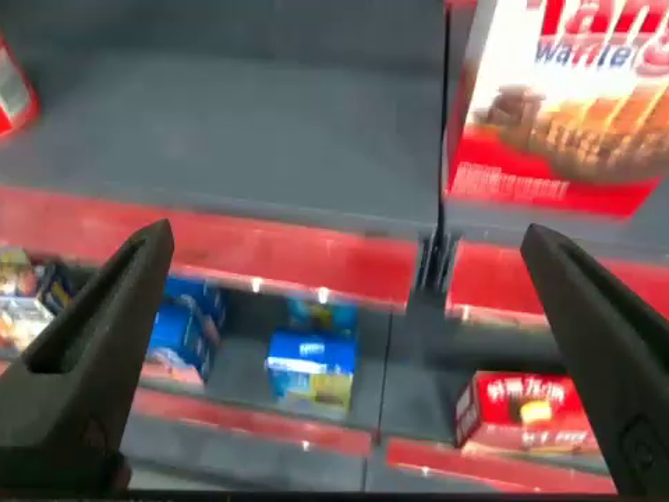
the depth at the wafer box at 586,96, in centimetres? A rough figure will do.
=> 19 centimetres
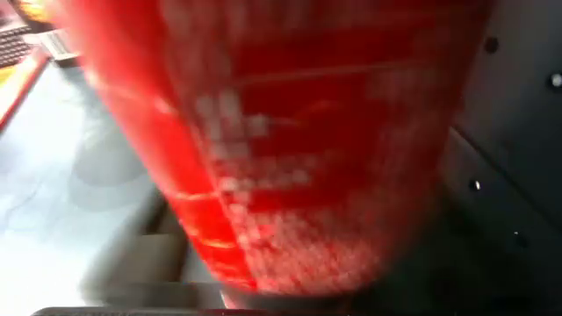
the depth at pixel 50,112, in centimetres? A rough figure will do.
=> 27 centimetres
